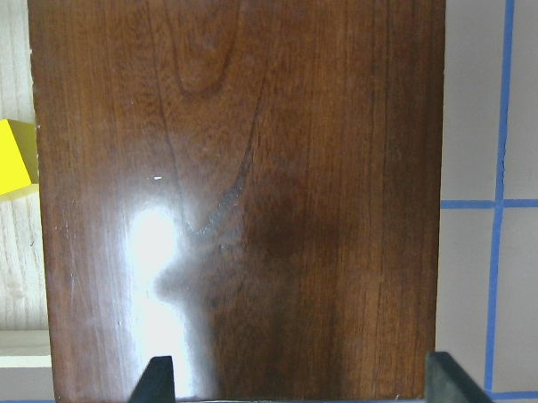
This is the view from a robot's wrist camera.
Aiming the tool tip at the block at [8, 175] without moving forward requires 20.1 centimeters to the left and 7.0 centimeters up.
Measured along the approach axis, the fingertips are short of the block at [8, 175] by 14.7 centimeters.
